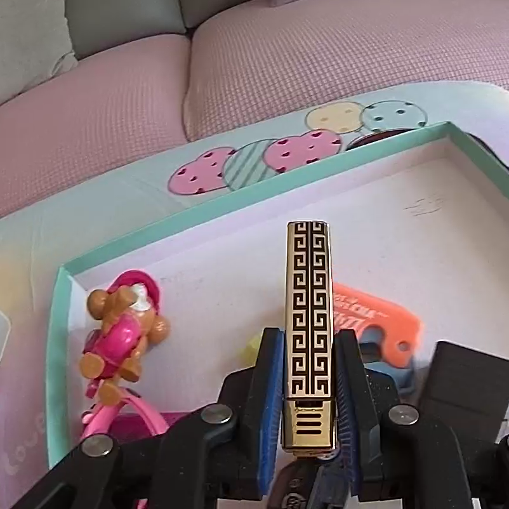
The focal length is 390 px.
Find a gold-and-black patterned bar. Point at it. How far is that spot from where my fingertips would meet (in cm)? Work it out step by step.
Where the fingertips would meet: at (307, 345), depth ≈ 12.9 cm
Gold-and-black patterned bar: at (309, 392), depth ≈ 10.8 cm
Forward = object depth − fingertip depth = 10.8 − 12.9 = -2.1 cm
Right of the fingertips ≈ 0.0 cm
Down from the fingertips ≈ 0.9 cm
Straight-line distance = √(forward² + right² + down²) = √((-2.1)² + 0.0² + 0.9²) = 2.3 cm
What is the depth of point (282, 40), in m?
0.49
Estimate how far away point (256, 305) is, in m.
0.22
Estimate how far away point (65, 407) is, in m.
0.17
